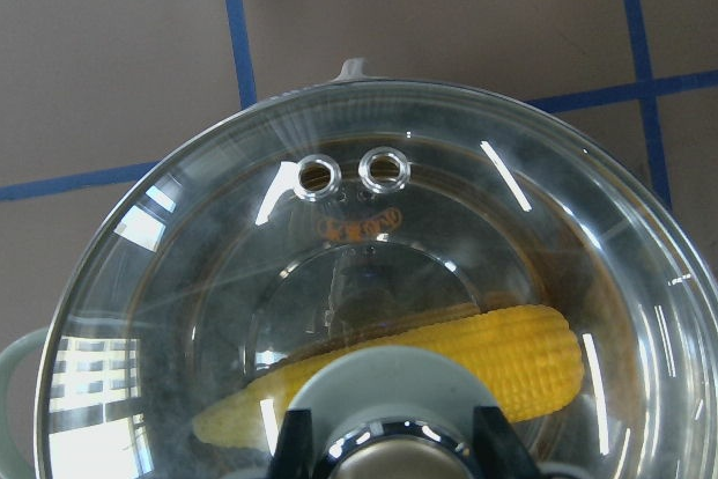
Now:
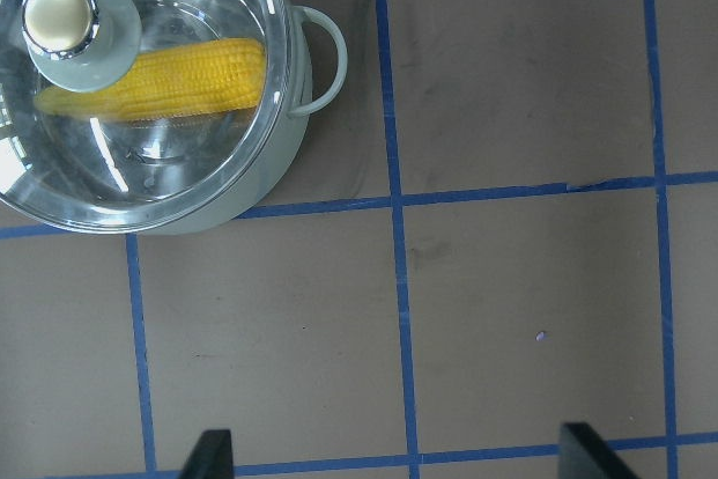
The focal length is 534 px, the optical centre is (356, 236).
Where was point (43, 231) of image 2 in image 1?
out of view
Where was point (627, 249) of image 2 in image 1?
out of view
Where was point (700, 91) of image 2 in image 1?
out of view
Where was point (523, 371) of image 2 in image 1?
out of view
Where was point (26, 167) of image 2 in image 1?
out of view
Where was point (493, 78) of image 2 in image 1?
out of view
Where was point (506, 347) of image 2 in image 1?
out of view
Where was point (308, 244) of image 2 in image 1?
out of view
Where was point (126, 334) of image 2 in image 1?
out of view
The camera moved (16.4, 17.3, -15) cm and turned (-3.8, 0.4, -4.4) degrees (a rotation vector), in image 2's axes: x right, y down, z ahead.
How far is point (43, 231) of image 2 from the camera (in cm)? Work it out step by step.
In image 1: out of view, so can't triangulate
Depth: about 48.8 cm
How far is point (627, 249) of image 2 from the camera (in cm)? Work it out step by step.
In image 1: out of view, so can't triangulate
Depth: about 47.8 cm
